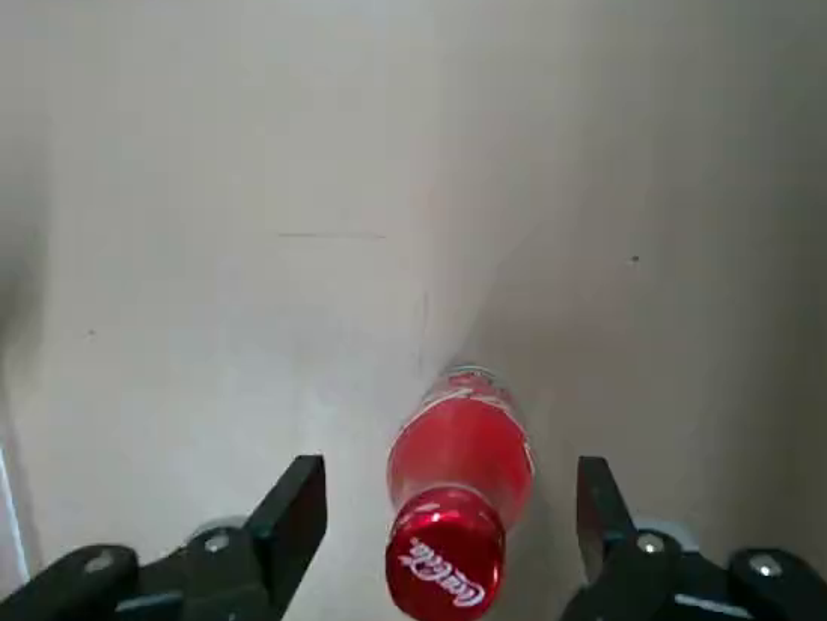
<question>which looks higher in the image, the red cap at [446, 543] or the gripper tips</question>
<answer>the gripper tips</answer>
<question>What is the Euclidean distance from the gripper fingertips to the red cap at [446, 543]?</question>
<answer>around 0.029 m</answer>
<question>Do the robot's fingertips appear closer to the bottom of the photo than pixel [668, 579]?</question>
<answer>no</answer>
